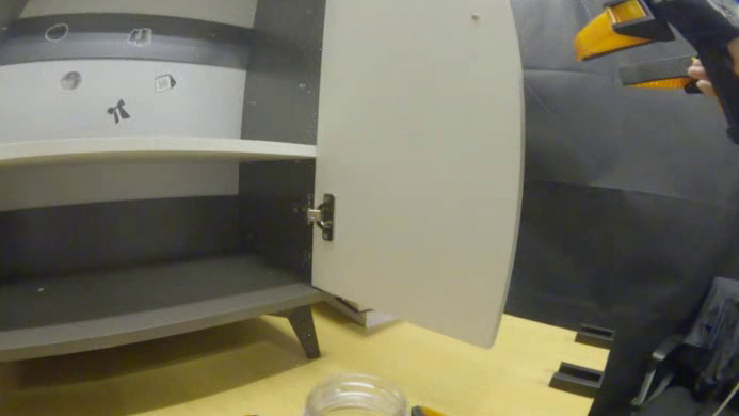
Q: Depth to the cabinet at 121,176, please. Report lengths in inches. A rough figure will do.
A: around 18 inches
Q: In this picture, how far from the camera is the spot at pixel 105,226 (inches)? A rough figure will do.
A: around 18 inches
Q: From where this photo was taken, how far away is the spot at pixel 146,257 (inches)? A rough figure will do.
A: around 20 inches
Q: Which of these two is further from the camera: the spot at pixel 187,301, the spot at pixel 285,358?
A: the spot at pixel 285,358
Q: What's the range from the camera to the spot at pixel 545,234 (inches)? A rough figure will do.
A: around 38 inches
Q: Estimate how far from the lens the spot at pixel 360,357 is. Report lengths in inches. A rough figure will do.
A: around 21 inches
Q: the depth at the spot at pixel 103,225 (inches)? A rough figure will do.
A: around 18 inches
